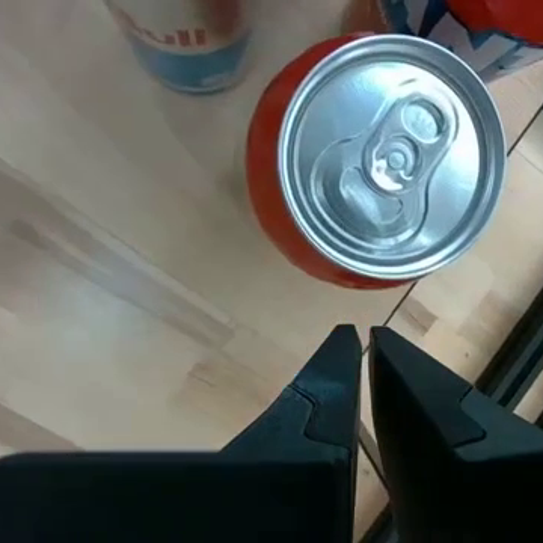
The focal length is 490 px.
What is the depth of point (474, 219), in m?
0.12
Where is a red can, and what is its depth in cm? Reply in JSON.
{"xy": [503, 35], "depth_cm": 13.0}
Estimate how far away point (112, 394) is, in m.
0.27
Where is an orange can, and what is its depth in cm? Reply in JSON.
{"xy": [376, 136], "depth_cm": 11.0}
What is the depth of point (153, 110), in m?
0.21
